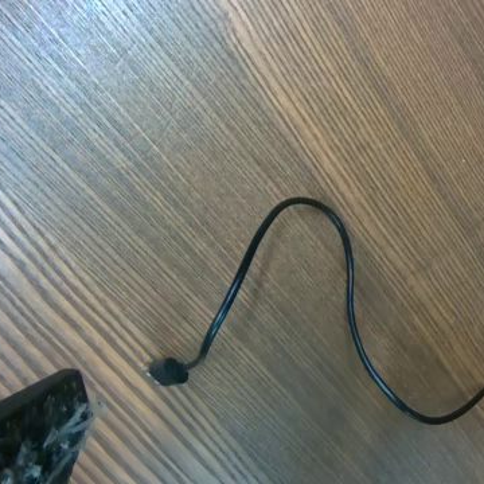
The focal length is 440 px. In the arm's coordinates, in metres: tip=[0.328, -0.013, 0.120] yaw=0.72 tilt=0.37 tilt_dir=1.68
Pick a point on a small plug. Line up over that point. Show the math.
Small plug: at (168, 371)
Spot straight below the gripper: (243, 270)
Error right in the picture ≈ -0.039 m
Error up in the picture ≈ -0.052 m
Picture right, in the arm's axes = (cos(yaw), sin(yaw)) = (cos(0.72), sin(0.72)) = (0.752, 0.659)
Picture up, in the arm's axes = (-sin(yaw), cos(yaw)) = (-0.659, 0.752)
Move = error right × picture right + error up × picture up = -0.039 × (0.752, 0.659) + (-0.052) × (-0.659, 0.752) = (0.005, -0.065) m
New position = tip + move = (0.328, -0.013) + (0.005, -0.065) = (0.333, -0.078) m
Length of the move = √(0.005² + (-0.065)²) = 0.065 m
Lined up before the move (within 0.02 m)? 0.065 ≥ 0.02, so no
